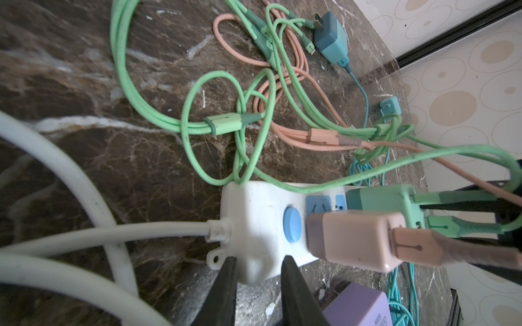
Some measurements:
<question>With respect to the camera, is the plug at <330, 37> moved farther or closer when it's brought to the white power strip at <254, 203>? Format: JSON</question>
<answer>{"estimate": "closer"}</answer>
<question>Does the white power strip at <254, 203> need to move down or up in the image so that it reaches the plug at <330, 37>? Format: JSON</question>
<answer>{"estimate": "up"}</answer>
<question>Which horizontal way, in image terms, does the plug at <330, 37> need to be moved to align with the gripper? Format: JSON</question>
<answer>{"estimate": "left"}</answer>
